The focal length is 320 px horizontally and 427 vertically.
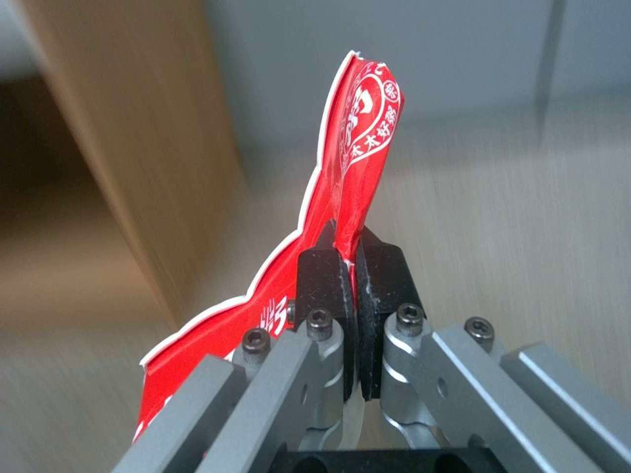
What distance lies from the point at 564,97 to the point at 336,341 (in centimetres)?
52.7

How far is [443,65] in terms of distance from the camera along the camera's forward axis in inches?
17.25

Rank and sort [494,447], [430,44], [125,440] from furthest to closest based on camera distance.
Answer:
1. [430,44]
2. [125,440]
3. [494,447]

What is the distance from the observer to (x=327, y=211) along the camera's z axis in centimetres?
14.5

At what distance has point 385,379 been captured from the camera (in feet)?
0.312

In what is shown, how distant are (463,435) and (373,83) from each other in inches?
3.78

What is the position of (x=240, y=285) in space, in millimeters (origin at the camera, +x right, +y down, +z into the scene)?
(-101, 49, 427)

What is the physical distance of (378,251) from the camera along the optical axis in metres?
0.119

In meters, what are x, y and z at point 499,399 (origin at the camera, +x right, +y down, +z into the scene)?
(0.037, 0.025, 0.064)

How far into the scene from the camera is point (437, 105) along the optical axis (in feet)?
1.551

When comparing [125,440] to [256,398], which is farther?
[125,440]

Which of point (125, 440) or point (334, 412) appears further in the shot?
point (125, 440)

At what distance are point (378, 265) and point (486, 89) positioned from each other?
17.22 inches

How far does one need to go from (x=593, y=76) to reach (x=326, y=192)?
488 mm

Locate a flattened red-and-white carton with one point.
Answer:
(363, 144)

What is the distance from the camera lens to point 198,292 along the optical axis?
0.403 metres

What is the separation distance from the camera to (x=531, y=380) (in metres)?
0.073

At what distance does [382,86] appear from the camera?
12.4cm
